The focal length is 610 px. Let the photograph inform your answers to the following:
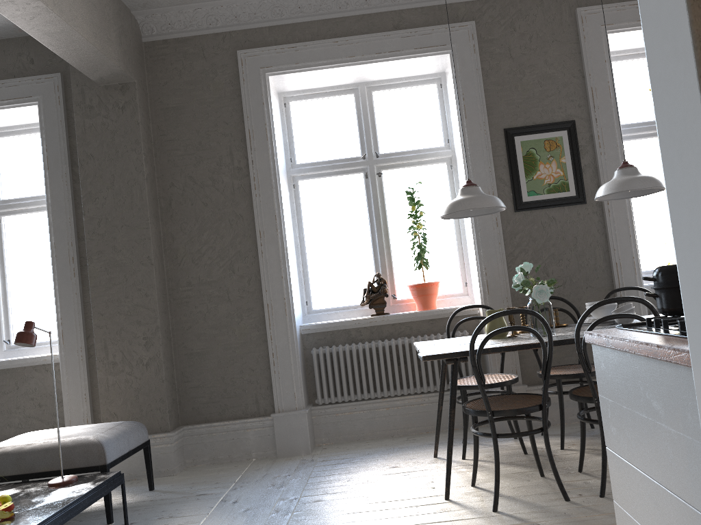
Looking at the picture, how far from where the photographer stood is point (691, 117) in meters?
1.05

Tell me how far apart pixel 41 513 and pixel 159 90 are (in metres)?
3.05

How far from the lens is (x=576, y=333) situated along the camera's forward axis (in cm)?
284

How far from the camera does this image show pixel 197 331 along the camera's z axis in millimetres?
4398

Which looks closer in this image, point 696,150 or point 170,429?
point 696,150

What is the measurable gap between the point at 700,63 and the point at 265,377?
3.79 metres

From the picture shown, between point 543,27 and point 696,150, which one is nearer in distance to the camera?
point 696,150

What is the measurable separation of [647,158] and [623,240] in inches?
183

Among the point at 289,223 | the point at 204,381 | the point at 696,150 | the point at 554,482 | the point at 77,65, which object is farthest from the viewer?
the point at 289,223

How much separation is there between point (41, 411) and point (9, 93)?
2.40m

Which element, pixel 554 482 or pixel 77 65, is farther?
pixel 77 65

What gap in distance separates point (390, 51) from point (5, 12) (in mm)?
2416

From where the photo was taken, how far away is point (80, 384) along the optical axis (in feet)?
14.3

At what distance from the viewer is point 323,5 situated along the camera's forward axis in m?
4.48

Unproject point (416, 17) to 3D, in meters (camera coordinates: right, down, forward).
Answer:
(0.30, -1.82, 4.49)

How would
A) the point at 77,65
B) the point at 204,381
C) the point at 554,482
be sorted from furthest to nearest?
1. the point at 204,381
2. the point at 77,65
3. the point at 554,482

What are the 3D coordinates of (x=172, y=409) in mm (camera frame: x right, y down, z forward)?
(-1434, 1035, 4252)

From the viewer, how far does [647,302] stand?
9.04 ft

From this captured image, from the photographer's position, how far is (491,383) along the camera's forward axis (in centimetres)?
365

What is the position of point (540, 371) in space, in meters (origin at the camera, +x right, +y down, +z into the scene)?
(1.06, 0.71, 3.94)

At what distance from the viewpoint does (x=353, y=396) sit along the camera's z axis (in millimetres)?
4456

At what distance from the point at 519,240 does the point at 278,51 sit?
224cm

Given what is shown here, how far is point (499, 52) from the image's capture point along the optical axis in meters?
4.46
